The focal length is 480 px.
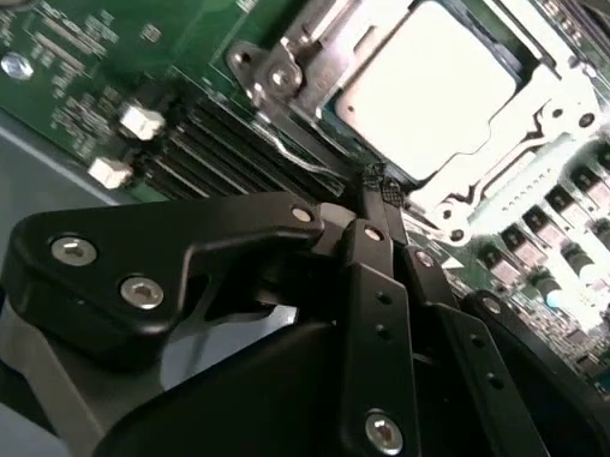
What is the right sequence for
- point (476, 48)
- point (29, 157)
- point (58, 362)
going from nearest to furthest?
point (58, 362)
point (476, 48)
point (29, 157)

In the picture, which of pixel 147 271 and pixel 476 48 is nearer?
pixel 147 271

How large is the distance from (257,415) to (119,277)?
30 mm

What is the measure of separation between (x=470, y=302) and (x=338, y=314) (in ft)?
0.142

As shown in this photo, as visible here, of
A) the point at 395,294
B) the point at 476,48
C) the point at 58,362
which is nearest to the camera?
the point at 58,362

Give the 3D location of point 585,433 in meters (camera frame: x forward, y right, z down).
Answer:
(0.084, 0.052, 0.038)

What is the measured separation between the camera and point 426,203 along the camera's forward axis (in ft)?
0.515

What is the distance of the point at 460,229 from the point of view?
0.553 feet

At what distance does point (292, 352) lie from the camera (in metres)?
0.080

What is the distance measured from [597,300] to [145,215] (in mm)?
174

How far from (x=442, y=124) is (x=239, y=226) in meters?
0.077

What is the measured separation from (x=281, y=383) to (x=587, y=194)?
130mm

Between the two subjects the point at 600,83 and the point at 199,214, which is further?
the point at 600,83

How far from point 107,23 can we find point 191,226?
0.282 ft

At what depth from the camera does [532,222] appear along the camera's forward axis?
164mm

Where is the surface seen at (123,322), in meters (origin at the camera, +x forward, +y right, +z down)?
(0.068, -0.025, 0.013)

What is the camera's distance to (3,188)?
0.169 meters

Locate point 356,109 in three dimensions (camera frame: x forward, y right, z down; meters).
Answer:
(0.142, 0.015, -0.036)

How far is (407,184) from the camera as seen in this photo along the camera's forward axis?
0.516 ft

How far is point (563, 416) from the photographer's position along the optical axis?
0.089 metres

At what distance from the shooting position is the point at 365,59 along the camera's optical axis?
0.443ft

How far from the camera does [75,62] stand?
0.149m
